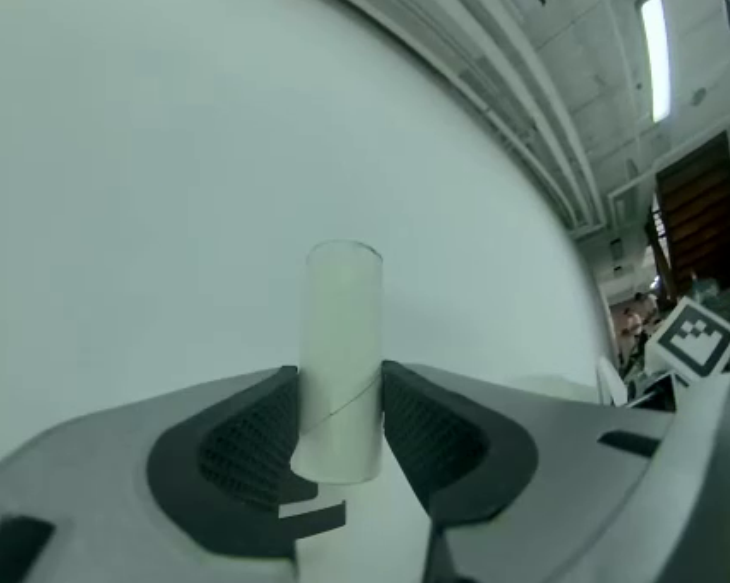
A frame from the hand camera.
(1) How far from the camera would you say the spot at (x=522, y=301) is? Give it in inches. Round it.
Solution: 33 in
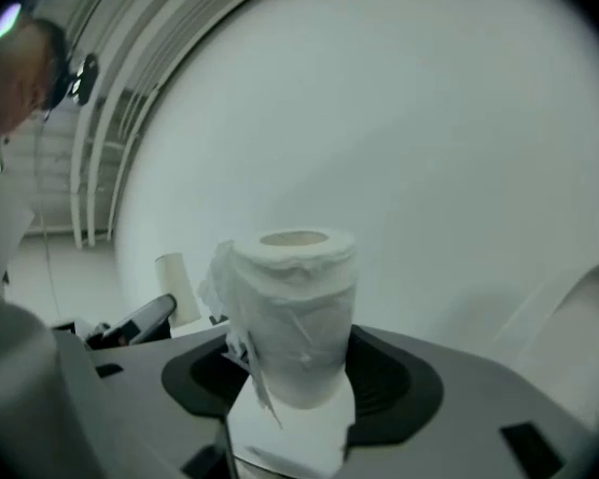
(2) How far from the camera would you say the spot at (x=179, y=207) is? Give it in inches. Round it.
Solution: 19 in
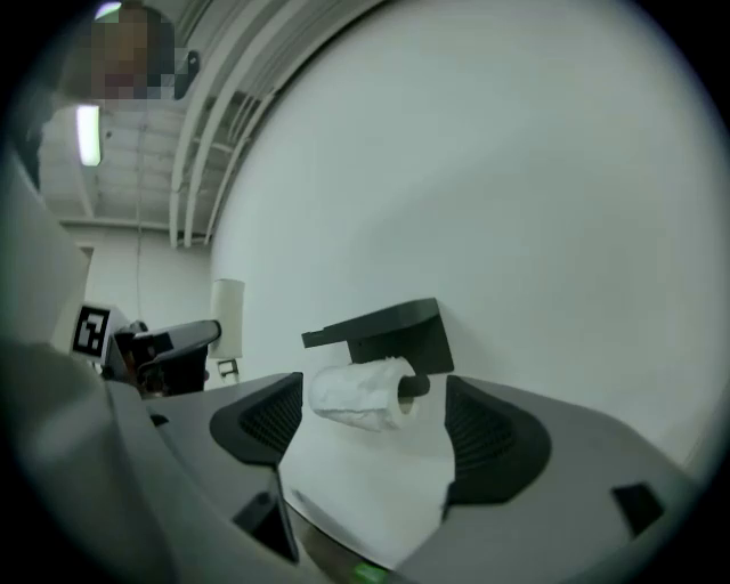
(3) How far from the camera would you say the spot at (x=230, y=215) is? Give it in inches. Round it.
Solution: 38 in
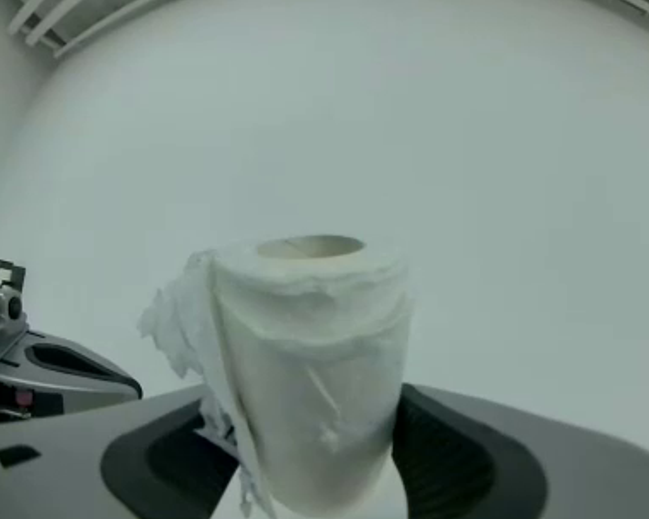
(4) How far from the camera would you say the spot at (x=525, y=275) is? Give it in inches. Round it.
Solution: 15 in
